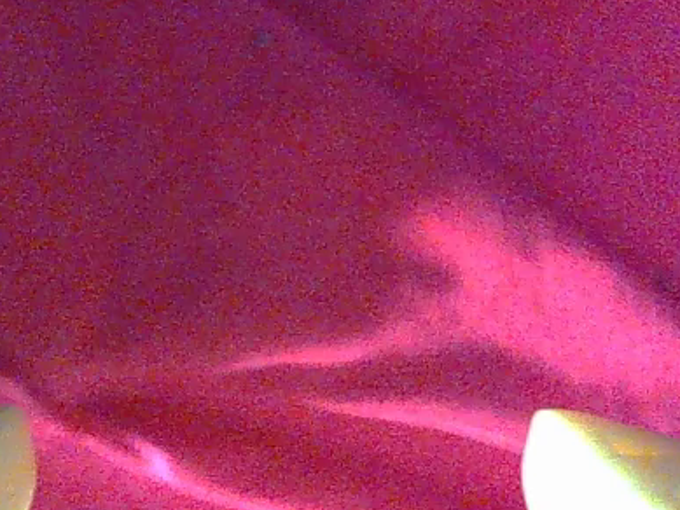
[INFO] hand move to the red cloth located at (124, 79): left by 2.0 centimetres, then up by 4.5 centimetres, then forward by 1.9 centimetres
